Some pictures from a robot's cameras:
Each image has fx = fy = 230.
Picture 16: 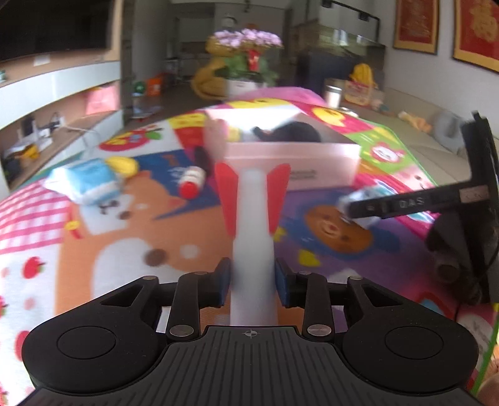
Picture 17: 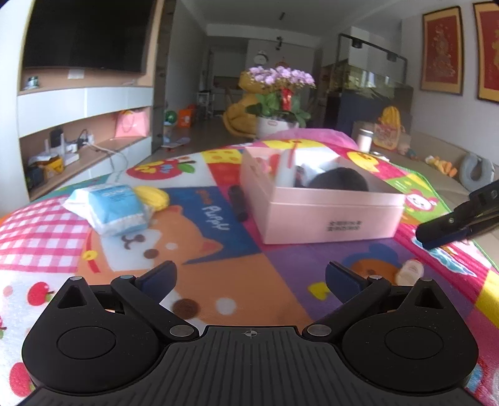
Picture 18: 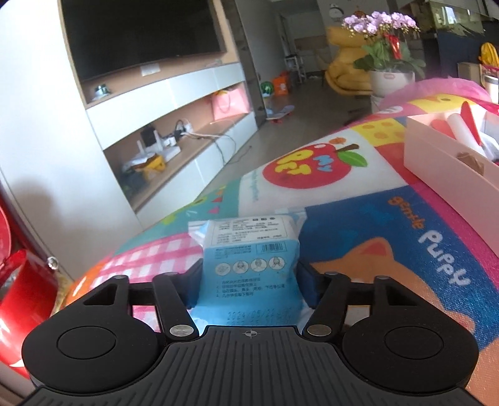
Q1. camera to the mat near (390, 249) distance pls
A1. approx. 16.1 cm

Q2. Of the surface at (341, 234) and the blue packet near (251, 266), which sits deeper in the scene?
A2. the surface at (341, 234)

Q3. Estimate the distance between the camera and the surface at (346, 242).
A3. approx. 18.2 cm

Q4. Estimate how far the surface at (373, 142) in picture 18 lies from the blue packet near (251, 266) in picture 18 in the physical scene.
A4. approx. 27.6 cm

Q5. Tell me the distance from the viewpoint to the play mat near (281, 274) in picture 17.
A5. approx. 21.6 cm

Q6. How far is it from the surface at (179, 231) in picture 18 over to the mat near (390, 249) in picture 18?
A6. approx. 21.4 cm

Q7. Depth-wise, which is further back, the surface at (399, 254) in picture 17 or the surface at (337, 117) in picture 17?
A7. the surface at (337, 117) in picture 17

